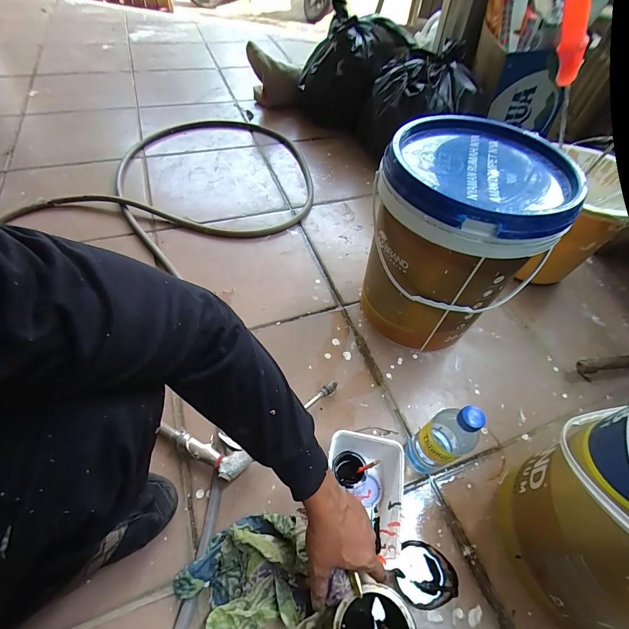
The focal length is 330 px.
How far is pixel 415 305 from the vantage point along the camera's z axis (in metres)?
0.628

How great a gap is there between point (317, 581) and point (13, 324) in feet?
1.365

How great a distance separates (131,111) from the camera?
1413mm

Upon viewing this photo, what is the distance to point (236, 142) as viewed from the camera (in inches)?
50.12

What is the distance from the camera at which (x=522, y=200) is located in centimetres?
48.8

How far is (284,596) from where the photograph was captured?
0.468 metres

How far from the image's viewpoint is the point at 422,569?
1.641 feet

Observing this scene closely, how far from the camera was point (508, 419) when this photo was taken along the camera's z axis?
66.5 centimetres

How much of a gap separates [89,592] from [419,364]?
674 millimetres

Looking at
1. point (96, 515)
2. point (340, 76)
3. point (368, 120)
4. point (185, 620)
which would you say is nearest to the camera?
point (96, 515)

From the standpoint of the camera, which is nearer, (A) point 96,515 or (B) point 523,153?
(A) point 96,515

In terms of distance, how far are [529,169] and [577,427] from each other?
40.5 cm

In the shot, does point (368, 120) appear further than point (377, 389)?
Yes

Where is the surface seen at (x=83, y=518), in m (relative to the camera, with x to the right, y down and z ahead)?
(-0.172, 0.152, 0.247)

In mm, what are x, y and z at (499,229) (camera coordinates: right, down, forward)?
(251, -115, 450)

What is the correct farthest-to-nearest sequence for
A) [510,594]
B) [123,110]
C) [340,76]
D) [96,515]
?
[123,110] > [340,76] > [510,594] > [96,515]

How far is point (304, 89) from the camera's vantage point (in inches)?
52.69

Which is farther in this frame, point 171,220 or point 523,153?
point 171,220

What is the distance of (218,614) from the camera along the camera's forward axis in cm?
45.8

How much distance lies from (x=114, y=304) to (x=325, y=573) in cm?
38.7

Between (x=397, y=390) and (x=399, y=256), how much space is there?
28.2 cm

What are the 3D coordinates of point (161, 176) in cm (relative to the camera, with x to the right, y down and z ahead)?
(-53.0, -48.0, 115.3)

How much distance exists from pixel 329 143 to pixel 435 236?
93.6cm
